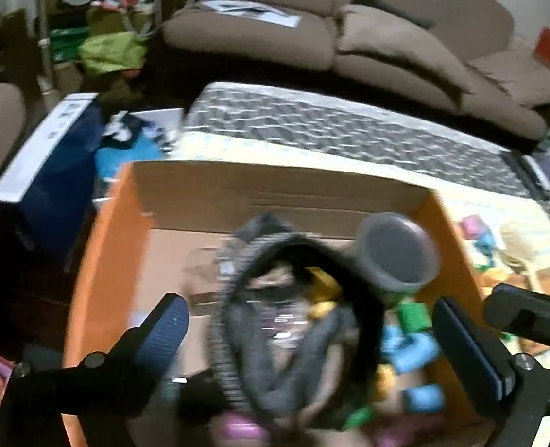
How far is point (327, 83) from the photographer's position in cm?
96.7

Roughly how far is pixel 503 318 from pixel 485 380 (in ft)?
0.172

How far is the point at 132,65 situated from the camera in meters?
0.966

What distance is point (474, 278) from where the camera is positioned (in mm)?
211

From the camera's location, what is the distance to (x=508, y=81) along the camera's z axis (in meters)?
1.068

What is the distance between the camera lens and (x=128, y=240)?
0.231 meters

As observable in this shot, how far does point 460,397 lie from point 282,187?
25.4 centimetres

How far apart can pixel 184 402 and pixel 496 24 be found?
214.3 centimetres

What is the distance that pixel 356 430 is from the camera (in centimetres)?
19.9

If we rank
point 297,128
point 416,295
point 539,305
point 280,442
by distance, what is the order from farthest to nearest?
1. point 297,128
2. point 416,295
3. point 280,442
4. point 539,305

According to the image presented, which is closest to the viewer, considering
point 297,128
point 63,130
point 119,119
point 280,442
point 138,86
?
point 280,442

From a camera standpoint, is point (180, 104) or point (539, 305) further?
point (180, 104)

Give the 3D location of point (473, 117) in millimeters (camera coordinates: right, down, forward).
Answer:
(845, -455, 1025)

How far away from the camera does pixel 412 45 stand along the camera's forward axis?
32.21 inches

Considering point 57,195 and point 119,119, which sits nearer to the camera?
point 57,195

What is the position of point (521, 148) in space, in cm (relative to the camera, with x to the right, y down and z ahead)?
(127.2, -38.4, 113.7)

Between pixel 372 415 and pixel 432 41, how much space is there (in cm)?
117.6

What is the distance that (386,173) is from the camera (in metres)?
0.429

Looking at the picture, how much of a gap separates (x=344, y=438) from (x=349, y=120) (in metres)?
0.497

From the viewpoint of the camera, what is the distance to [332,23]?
1127mm

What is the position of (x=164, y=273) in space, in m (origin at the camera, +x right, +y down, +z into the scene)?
(-0.105, 0.047, 0.268)

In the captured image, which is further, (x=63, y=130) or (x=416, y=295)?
(x=63, y=130)

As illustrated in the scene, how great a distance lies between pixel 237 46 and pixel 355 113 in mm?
561
